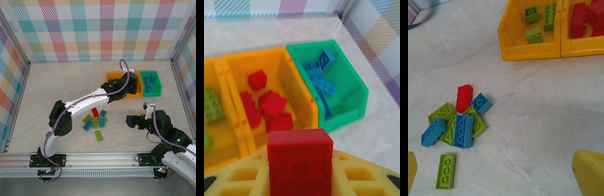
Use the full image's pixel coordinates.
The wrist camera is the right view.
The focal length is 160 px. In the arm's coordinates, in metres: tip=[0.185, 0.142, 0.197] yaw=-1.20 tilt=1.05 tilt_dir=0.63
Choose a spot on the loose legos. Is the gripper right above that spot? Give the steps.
Loose legos: pixel (459, 122)
Where the gripper would land: (545, 180)
Error right in the image: about -0.143 m
Error up in the image: about 0.108 m
Image right, in the arm's axes = (cos(yaw), sin(yaw)) = (cos(-1.20), sin(-1.20)) = (0.362, -0.932)
Image up, in the arm's axes = (-sin(yaw), cos(yaw)) = (0.932, 0.362)
Move = error right * image right + error up * image up = -0.143 * (0.362, -0.932) + 0.108 * (0.932, 0.362) = (0.049, 0.172) m
New position = tip + move = (0.185, 0.142) + (0.049, 0.172) = (0.234, 0.314) m
Length of the move = sqrt(0.049^2 + 0.172^2) = 0.179 m
Lined up (within 0.02 m)? 0.179 >= 0.02, so no
